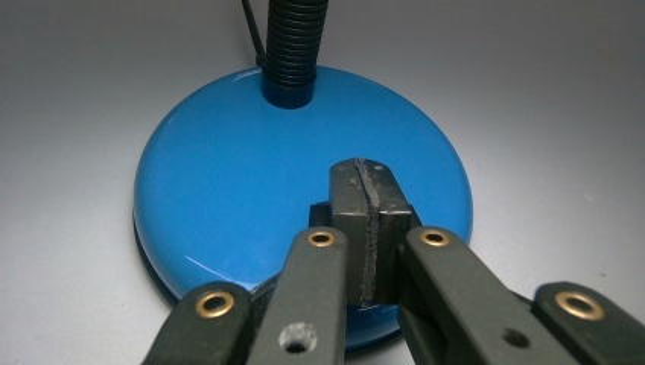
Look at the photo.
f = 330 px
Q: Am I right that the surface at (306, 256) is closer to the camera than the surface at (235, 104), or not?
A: Yep
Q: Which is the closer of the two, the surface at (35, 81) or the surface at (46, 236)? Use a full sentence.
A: Between the surface at (35, 81) and the surface at (46, 236), the one closer to the camera is the surface at (46, 236).
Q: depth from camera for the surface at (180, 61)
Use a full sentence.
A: Judging by eye, the surface at (180, 61) is 8.0 in from the camera.
